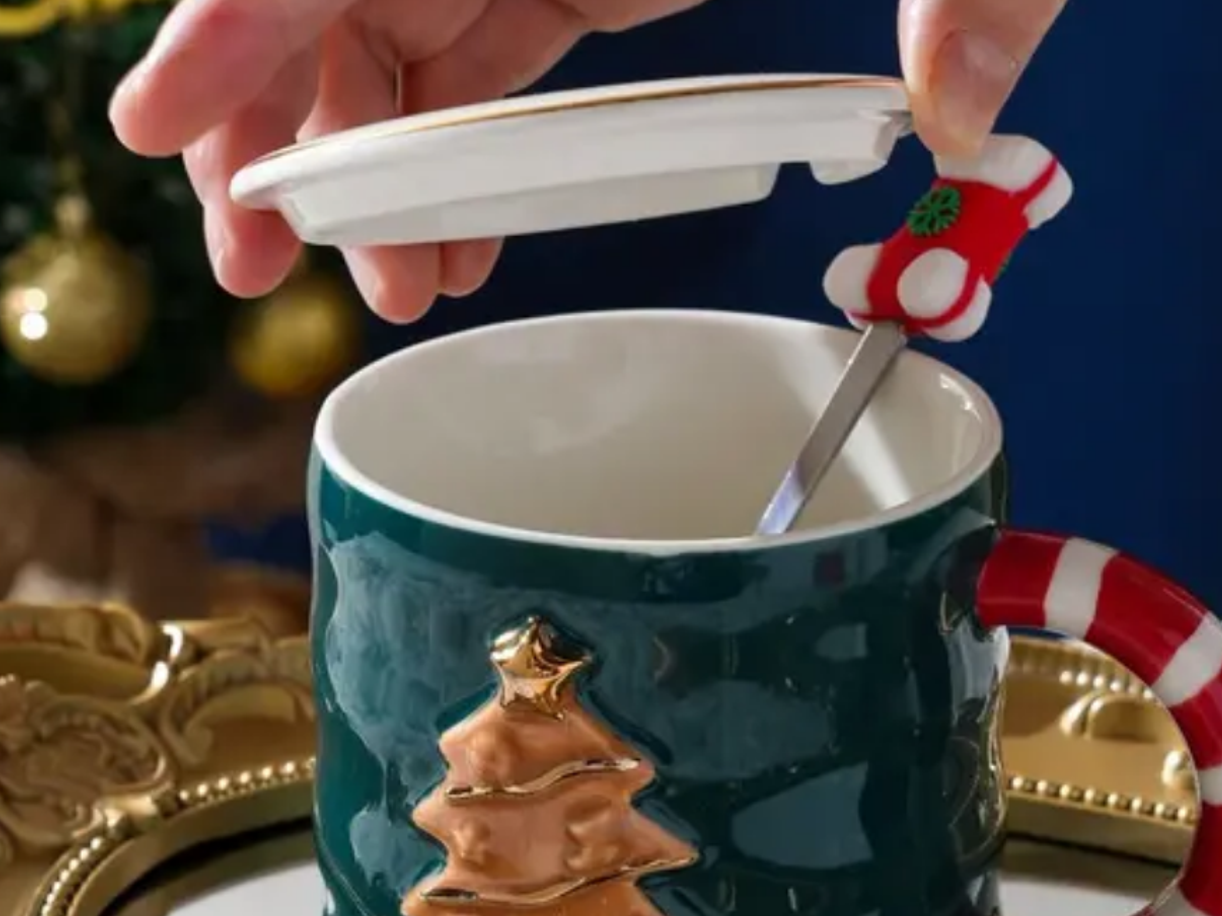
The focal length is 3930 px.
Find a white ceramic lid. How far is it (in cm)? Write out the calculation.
Pixel: (576, 159)
Endpoints: (242, 200), (906, 116)
Apparent span = √((906 − 242)² + (200 − 116)²) = 669 px
Physical span ≈ 7.5 cm
Distance from the camera = focal length × physical span / apparent span = 3930 × 7.5 / 669 = 44.1 cm
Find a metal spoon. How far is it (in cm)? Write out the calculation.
Pixel: (924, 289)
Endpoints: (756, 530), (1031, 143)
Apparent span = √((1031 − 756)² + (530 − 143)²) = 475 px
Physical span ≈ 6.1 cm
Distance from the camera = focal length × physical span / apparent span = 3930 × 6.1 / 475 = 50.5 cm
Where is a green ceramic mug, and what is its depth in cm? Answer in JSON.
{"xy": [709, 752], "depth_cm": 46.7}
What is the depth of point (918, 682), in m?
0.48
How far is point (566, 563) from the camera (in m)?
0.46
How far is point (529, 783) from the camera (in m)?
0.47
